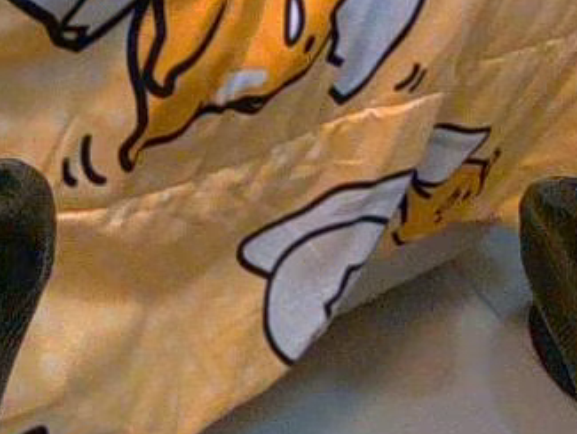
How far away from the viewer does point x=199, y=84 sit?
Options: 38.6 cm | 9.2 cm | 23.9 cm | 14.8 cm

38.6 cm

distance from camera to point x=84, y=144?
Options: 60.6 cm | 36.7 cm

36.7 cm

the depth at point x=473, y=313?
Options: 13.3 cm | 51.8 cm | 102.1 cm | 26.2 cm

102.1 cm

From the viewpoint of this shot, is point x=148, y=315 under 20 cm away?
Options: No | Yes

No

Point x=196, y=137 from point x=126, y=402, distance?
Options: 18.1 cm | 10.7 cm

18.1 cm

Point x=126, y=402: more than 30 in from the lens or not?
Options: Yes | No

No

